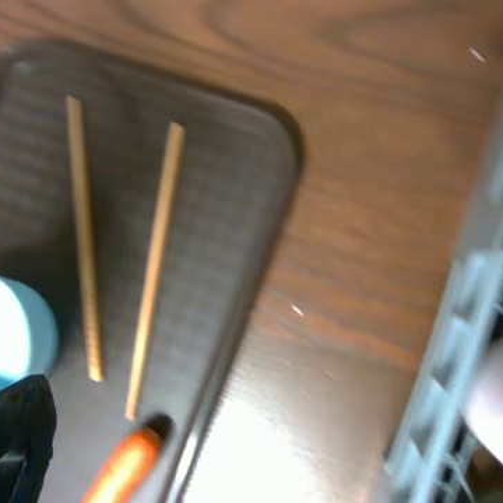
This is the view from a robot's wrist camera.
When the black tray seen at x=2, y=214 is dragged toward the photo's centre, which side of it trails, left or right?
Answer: left
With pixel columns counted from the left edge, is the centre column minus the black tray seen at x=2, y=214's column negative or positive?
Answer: positive
